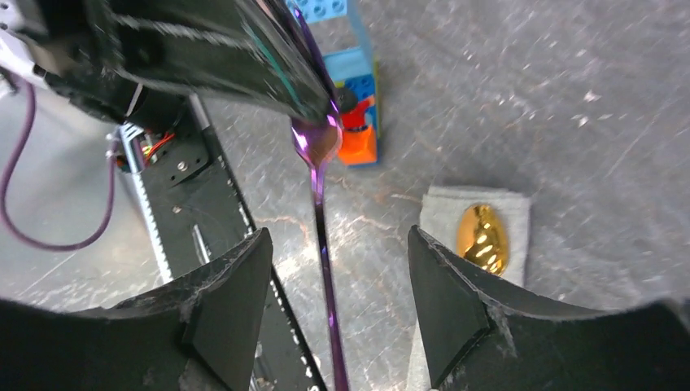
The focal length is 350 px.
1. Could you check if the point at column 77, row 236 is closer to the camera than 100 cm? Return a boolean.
true
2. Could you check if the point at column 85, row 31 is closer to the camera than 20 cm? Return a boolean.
true
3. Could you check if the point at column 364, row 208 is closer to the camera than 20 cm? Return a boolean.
false
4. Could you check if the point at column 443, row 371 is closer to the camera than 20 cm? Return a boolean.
true
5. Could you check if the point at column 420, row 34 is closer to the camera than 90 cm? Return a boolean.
true
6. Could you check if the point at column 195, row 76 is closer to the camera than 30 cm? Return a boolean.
true
